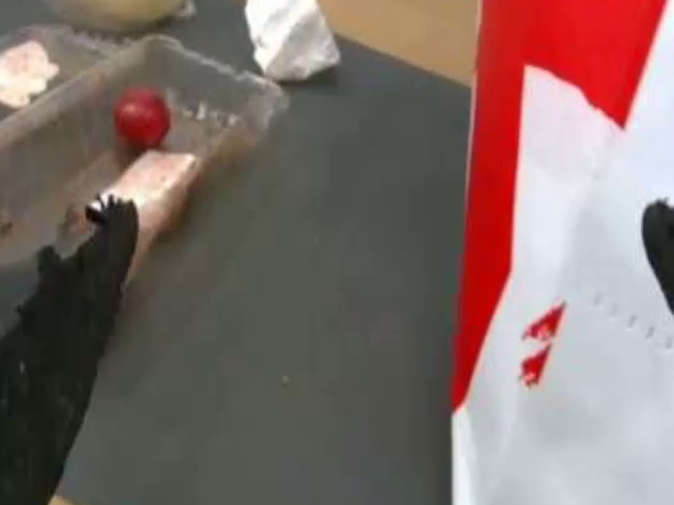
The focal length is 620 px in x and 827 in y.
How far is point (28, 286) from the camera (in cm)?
8.7
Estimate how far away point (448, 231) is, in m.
0.363
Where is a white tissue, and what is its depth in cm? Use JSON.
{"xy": [292, 40], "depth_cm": 43.8}
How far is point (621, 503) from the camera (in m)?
0.182
